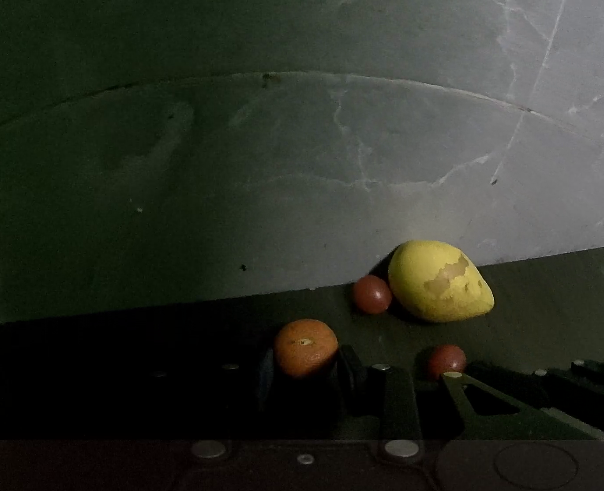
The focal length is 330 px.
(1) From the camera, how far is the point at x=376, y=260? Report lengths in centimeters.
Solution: Estimated at 21.2 cm.
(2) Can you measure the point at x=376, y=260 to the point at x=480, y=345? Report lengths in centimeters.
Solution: Around 9.6 cm, point to point.
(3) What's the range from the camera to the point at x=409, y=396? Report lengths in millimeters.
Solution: 80 mm, roughly.
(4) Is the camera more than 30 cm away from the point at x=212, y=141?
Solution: Nope
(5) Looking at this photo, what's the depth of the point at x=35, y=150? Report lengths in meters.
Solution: Maybe 0.100 m.
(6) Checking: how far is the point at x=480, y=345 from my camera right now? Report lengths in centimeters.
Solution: Depth: 19.5 cm.
